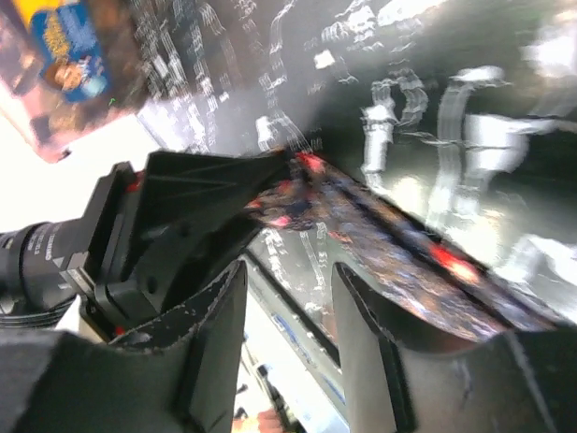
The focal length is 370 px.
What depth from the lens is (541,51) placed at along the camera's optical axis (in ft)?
0.279

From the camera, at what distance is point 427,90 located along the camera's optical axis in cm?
11.7

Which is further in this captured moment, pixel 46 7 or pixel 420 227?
pixel 46 7

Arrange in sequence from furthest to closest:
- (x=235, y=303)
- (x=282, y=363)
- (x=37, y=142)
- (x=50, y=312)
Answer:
(x=282, y=363) > (x=37, y=142) > (x=50, y=312) > (x=235, y=303)

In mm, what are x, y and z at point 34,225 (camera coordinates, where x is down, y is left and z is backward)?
(5, 132, -190)

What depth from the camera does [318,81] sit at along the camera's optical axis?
0.165 meters

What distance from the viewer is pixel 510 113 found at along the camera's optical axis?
0.098 m

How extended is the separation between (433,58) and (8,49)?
38.7cm

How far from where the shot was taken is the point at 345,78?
0.148m

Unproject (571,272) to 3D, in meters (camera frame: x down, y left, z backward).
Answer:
(0.016, -0.083, -0.104)

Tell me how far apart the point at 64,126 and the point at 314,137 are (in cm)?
44.0

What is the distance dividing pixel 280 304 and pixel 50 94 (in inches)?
13.34

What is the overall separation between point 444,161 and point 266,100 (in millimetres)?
124

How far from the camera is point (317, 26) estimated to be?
5.83 inches

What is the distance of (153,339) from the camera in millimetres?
70

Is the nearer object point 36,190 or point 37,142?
point 37,142

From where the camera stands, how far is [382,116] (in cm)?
14.1
